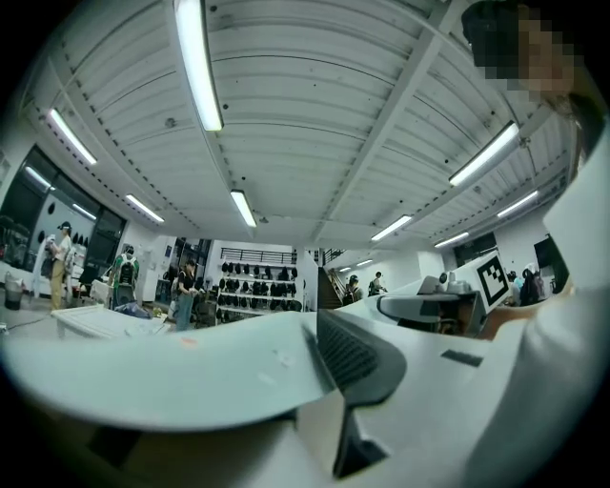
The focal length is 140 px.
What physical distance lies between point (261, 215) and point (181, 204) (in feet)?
6.56

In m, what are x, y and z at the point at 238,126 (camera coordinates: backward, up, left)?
(-1.306, 1.357, 0.767)

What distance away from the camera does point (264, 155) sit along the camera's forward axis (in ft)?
5.75

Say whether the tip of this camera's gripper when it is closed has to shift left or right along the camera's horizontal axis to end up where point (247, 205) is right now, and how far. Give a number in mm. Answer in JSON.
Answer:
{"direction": "left", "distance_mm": 961}

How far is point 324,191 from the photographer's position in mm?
2452

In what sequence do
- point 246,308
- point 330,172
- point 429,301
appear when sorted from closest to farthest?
point 429,301, point 330,172, point 246,308

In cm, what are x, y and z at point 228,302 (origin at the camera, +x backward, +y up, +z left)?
(-314.4, -147.8, 188.5)

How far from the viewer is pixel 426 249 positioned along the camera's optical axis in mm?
3865

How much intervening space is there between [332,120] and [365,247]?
4.06 metres

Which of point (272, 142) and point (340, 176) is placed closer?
point (272, 142)

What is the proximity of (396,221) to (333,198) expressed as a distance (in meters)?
1.33

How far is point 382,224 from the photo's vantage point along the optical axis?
11.362 ft

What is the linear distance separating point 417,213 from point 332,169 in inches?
92.63

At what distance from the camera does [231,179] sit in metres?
2.14

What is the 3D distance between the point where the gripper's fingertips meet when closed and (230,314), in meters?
3.94

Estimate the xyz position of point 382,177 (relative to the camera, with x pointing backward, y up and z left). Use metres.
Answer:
(-1.995, 1.033, -1.232)

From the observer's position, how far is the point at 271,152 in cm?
169.9

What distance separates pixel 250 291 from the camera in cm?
337.2

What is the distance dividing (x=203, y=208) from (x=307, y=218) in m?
2.51

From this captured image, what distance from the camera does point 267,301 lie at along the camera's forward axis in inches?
133.85

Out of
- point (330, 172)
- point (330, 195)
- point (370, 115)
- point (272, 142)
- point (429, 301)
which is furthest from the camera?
point (330, 195)

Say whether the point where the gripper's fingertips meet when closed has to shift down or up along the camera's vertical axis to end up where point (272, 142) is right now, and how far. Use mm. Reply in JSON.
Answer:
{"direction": "up", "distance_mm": 1313}

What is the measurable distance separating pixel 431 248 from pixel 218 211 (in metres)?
6.39

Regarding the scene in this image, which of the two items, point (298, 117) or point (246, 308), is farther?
point (246, 308)

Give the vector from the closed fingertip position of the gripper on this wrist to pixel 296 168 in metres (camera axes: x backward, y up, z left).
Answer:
(-1.865, 1.157, 0.124)

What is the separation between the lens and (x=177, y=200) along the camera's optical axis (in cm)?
257.1

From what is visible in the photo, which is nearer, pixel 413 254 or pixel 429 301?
pixel 429 301
